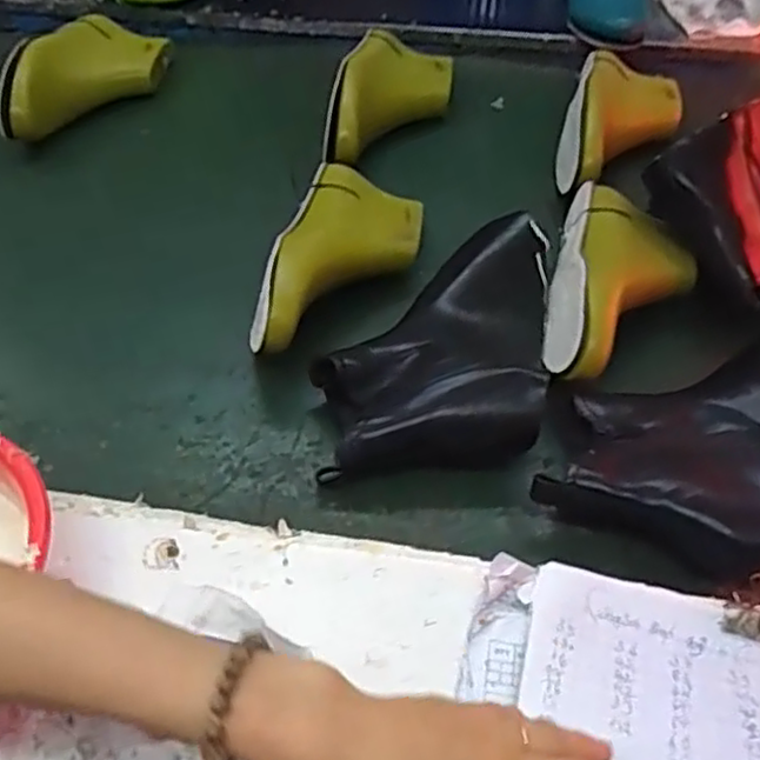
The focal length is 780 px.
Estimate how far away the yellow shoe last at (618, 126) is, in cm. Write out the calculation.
Opposite edges: (613, 52), (561, 195)
Actual size ≈ 15.9 cm
Size in pixels = √((613 - 561)² + (195 - 52)²) = 152 px
Depth = focal length × actual size / size in pixels = 780 × 15.9 / 152 = 81.6 cm
